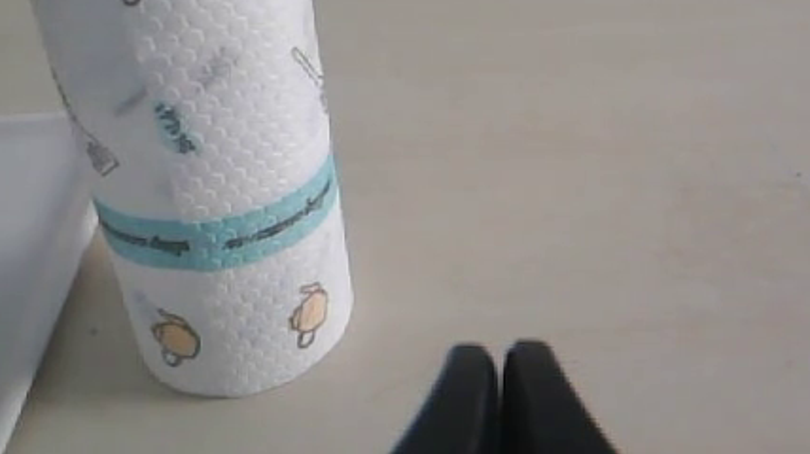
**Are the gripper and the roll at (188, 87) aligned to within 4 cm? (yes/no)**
no

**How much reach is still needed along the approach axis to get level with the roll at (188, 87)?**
I'd say 6.4 in.

